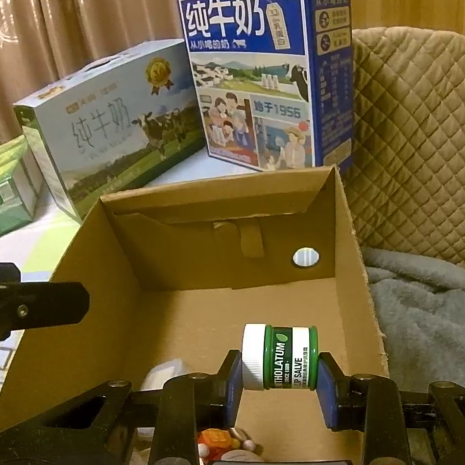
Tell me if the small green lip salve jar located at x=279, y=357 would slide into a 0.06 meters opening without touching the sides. Yes.
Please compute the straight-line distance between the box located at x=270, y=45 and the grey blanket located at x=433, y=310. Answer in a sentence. The actual distance between the box located at x=270, y=45 and the grey blanket located at x=433, y=310 is close to 50.1 centimeters.
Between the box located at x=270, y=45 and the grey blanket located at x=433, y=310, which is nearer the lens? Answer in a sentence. Between the grey blanket located at x=433, y=310 and the box located at x=270, y=45, the one closer to the camera is the box.
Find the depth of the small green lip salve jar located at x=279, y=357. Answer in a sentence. The range from the camera to the small green lip salve jar located at x=279, y=357 is 13.7 centimeters.
